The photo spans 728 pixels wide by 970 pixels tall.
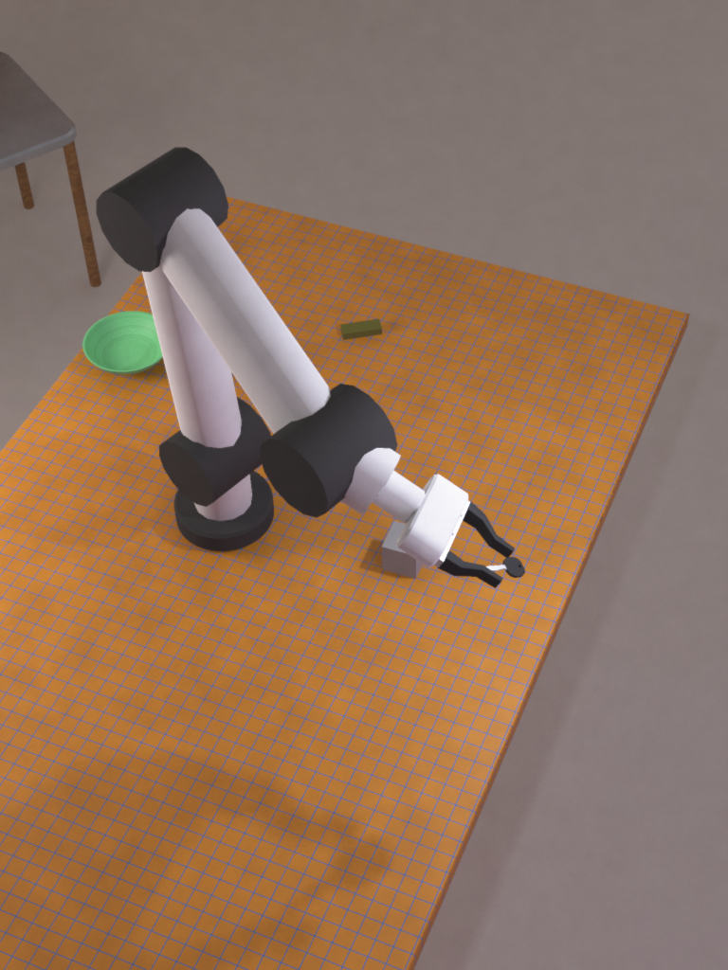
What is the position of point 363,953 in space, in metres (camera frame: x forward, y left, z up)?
(1.784, 0.001, -0.529)

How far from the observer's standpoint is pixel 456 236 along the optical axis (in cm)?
404.4

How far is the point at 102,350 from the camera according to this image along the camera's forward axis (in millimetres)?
2447

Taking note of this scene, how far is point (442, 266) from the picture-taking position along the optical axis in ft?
8.444

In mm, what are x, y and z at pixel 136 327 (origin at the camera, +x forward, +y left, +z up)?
(2472, 355, 247)

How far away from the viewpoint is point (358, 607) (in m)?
2.112

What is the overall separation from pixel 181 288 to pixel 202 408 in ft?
0.808

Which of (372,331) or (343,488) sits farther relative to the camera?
(372,331)

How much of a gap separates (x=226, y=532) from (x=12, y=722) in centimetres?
38.1

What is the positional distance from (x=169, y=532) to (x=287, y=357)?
0.524 meters

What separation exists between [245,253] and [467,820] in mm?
1108

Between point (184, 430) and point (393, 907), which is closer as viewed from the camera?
point (393, 907)

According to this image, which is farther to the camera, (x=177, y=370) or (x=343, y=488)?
(x=177, y=370)

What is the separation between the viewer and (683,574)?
10.803 ft

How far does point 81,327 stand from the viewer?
12.615 feet

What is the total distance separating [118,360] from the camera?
7.994ft

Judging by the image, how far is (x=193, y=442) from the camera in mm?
2066
